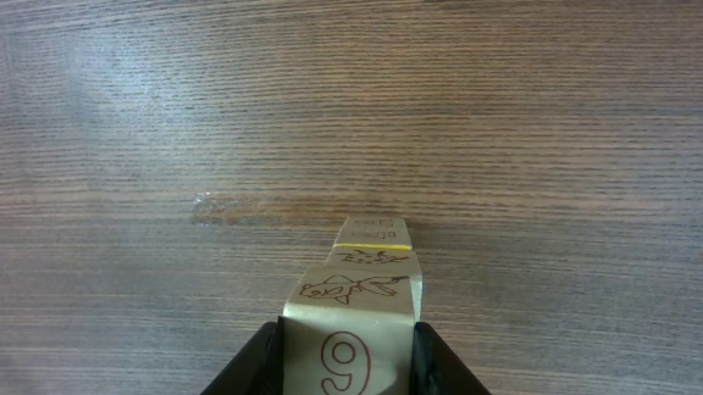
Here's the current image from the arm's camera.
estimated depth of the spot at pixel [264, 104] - 20.4 centimetres
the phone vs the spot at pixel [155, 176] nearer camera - phone not found
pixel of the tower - [352, 287]
